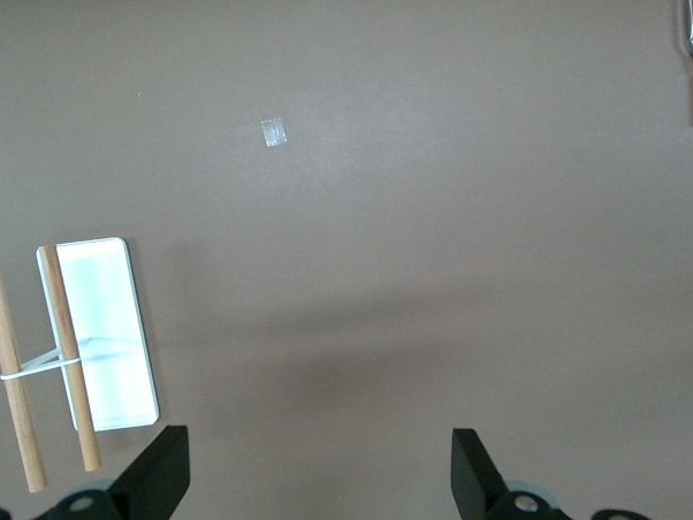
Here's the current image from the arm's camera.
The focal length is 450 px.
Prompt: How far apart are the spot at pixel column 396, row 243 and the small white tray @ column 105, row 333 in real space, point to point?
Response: 37.6 centimetres

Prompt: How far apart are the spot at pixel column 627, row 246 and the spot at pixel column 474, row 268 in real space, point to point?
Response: 19.2 centimetres

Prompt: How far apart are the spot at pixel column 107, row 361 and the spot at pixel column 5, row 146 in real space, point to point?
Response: 28.3 centimetres

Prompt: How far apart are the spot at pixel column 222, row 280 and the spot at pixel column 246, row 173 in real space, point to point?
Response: 13.3 centimetres

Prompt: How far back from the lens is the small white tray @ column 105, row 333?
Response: 55.0 centimetres

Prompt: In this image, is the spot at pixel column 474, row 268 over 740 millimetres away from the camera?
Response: nope

